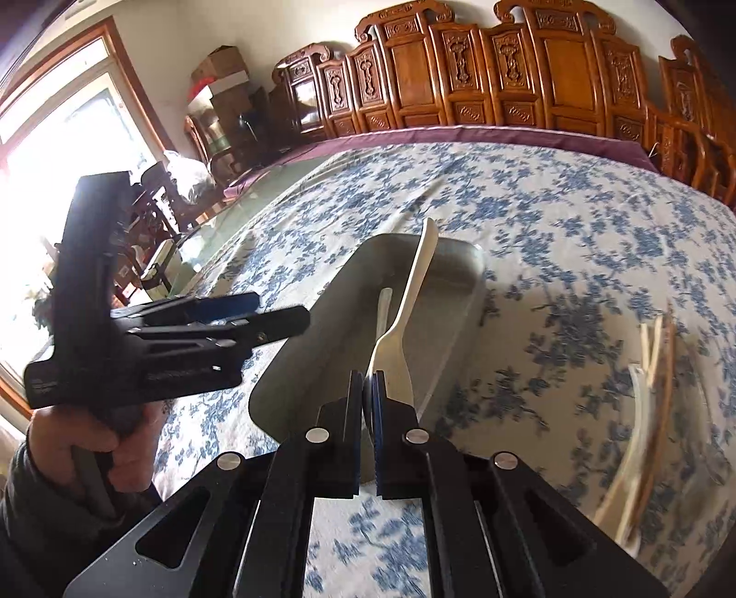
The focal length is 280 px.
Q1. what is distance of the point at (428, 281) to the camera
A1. 278 millimeters.

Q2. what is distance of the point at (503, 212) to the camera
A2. 325 millimeters.

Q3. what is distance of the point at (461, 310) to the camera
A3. 245 millimeters.

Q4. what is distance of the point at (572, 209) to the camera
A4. 289 millimeters.

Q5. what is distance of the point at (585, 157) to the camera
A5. 371 millimeters.

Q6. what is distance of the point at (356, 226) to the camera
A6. 404 millimeters.

